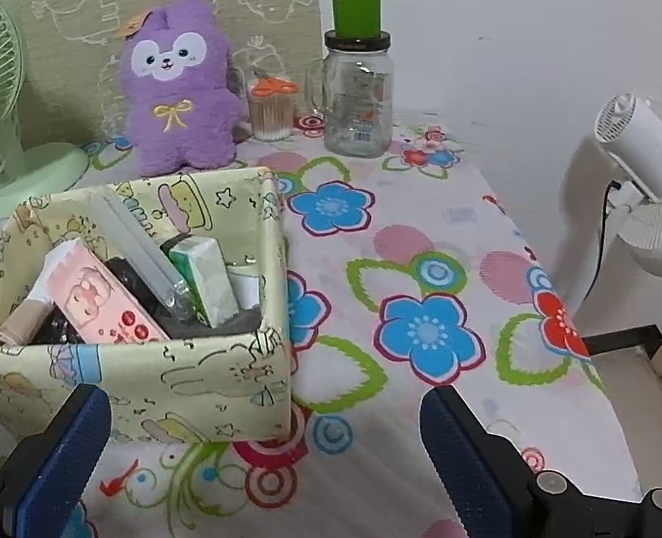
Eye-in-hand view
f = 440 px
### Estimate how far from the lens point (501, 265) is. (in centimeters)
About 37 cm.

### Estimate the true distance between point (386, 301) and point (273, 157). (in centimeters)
The distance is about 25 cm.

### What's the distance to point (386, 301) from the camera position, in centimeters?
33 cm from the camera.

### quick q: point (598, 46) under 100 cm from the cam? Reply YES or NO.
YES

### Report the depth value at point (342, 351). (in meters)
0.30 m from the camera.

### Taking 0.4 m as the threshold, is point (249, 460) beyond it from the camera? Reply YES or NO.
NO

